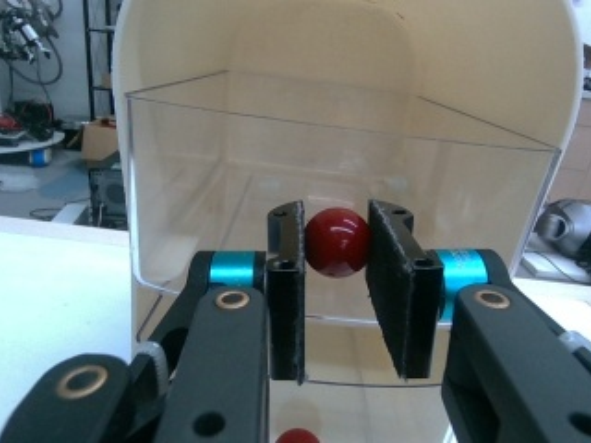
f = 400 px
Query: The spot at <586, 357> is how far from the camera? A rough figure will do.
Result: 0.06 m.
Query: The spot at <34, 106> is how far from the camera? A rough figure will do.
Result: 2.76 m.
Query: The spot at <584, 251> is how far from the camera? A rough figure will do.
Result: 1.89 m.
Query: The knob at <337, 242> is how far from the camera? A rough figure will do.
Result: 0.10 m.
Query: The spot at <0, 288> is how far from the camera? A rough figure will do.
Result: 0.28 m.
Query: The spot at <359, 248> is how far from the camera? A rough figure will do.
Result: 0.10 m.
